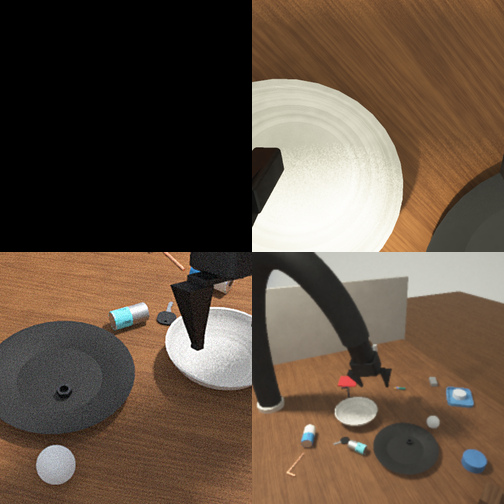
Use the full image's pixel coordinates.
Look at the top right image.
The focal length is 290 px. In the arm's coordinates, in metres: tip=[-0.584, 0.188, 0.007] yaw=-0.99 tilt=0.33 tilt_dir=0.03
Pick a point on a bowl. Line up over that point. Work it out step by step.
Bowl: at (321, 163)
Where the gripper would land: (370, 118)
Error right in the picture ≈ -0.032 m
Error up in the picture ≈ -0.039 m
Picture right, in the arm's axes = (cos(yaw), sin(yaw)) = (cos(-0.99), sin(-0.99)) = (0.549, -0.836)
Picture up, in the arm's axes = (-sin(yaw), cos(yaw)) = (0.836, 0.549)
Move = error right · picture right + error up · picture up = -0.032 · (0.549, -0.836) + (-0.039) · (0.836, 0.549) = (-0.050, 0.005) m
New position = tip + move = (-0.584, 0.188) + (-0.050, 0.005) = (-0.634, 0.193) m
Length of the move = √((-0.050)² + 0.005²) = 0.050 m
Lined up before the move (within 0.02 m)? 0.050 ≥ 0.02, so no
